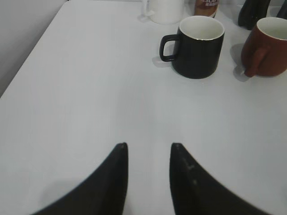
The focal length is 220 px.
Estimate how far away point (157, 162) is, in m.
0.307
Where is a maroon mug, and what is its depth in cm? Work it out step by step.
Position in the image: (267, 46)
Opposite edges: (263, 18), (263, 76)
Size in the image = 76 - 18 = 58 px
Physical size ≈ 10.9 cm
Distance = focal length · physical size / size in the image = 220 · 10.9 / 58 = 41.3 cm
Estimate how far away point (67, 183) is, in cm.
28.6
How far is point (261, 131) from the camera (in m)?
0.341
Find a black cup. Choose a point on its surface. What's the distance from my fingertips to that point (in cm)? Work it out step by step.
Where the fingertips would meet: pixel (148, 165), depth ≈ 12.0 cm
Black cup: pixel (198, 46), depth ≈ 37.6 cm
Ahead = object depth - fingertip depth = 37.6 - 12.0 = 25.6 cm
Right of the fingertips ≈ 9.0 cm
Down from the fingertips ≈ -12.7 cm
Total distance = √(ahead² + right² + down²) = √(25.6² + 9.0² + (-12.7)²) = 30.0 cm
